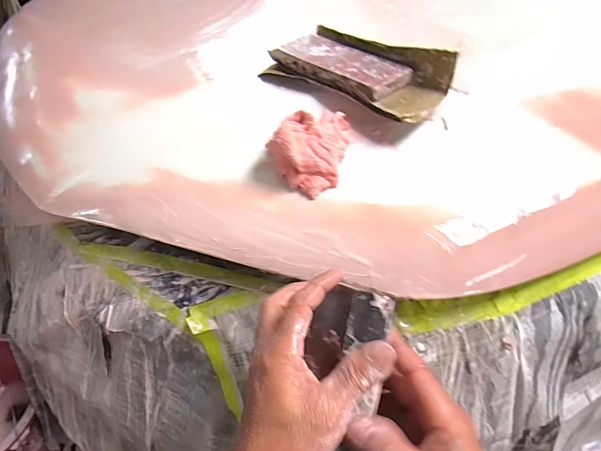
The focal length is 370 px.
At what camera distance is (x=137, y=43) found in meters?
0.588

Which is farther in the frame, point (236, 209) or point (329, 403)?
point (236, 209)

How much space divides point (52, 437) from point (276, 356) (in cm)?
73.4

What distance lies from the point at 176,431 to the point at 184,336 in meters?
0.134

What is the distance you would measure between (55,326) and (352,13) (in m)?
0.648

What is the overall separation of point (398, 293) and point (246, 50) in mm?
428

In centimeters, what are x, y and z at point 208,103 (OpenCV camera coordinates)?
(-12.2, -16.3, 49.2)

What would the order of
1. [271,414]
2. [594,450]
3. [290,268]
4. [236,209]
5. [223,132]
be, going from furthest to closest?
[594,450] → [223,132] → [236,209] → [290,268] → [271,414]

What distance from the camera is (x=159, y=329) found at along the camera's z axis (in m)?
0.431

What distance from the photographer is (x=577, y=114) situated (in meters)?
0.455

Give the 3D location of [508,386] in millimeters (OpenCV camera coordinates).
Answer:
(223, 173, 396)

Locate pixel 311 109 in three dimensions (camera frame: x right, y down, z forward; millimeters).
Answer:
(13, -145, 463)

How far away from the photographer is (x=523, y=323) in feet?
1.252

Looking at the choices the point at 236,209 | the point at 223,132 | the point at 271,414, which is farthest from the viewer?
the point at 223,132

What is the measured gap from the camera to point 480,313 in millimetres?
372

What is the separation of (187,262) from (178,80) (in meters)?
0.270

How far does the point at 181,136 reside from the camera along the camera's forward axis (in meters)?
0.458

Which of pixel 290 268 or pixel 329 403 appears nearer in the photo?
pixel 329 403

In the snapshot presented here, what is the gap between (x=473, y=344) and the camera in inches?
14.68

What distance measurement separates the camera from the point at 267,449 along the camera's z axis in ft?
0.717

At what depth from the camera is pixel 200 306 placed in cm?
41.6

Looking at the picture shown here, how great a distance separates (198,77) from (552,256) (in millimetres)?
493
